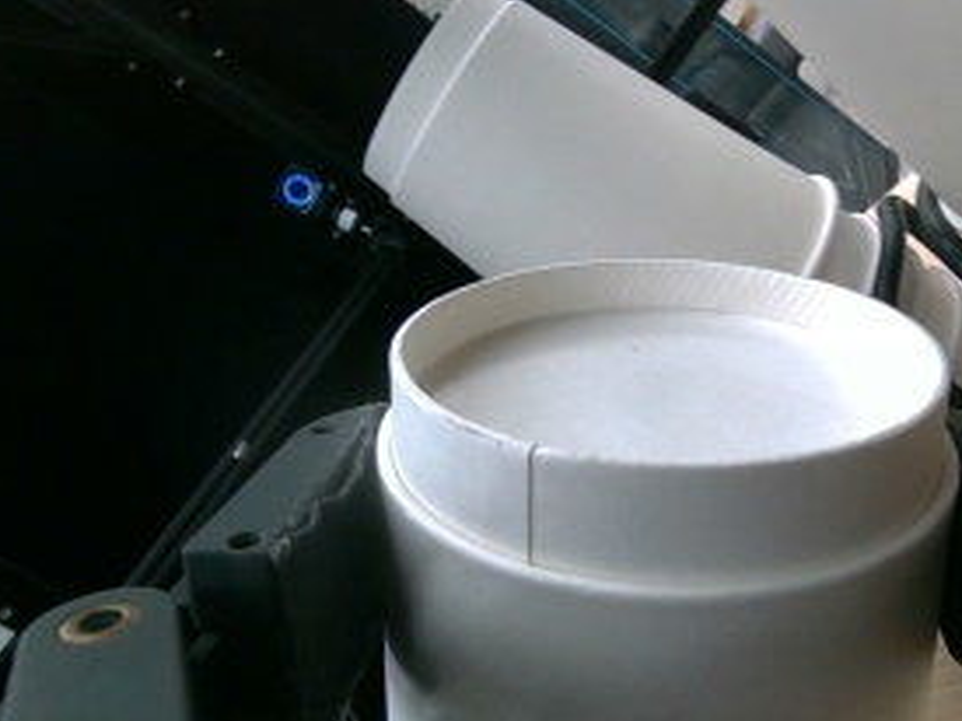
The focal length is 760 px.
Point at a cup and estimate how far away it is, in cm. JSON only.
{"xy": [662, 572], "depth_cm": 6.6}
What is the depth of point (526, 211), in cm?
19.3
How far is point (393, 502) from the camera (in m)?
0.077
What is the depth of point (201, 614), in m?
0.067
